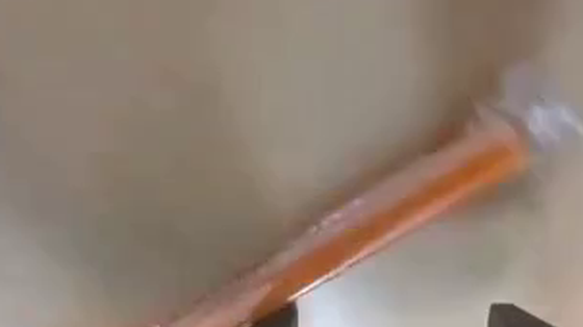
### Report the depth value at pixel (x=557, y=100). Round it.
8 cm.

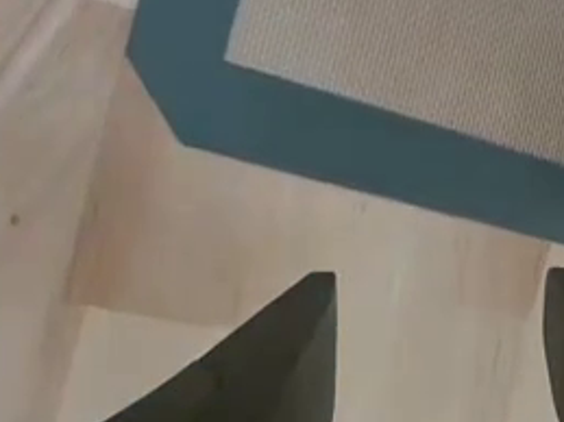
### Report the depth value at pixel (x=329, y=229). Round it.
21 cm.

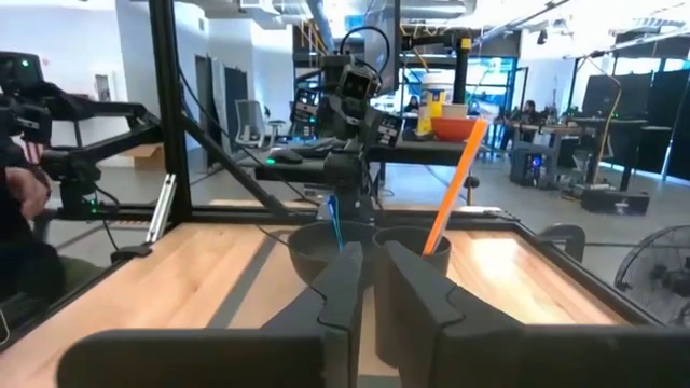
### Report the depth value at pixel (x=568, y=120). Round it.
436 cm.

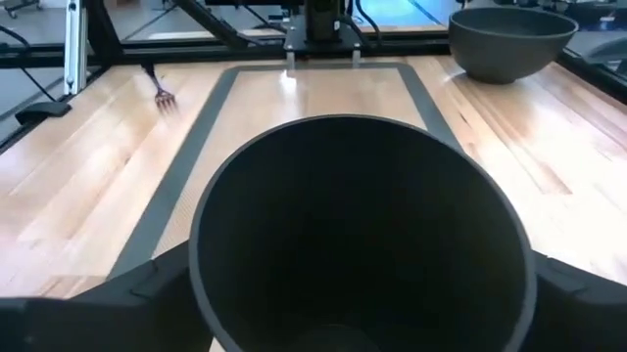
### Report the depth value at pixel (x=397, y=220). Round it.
11 cm.

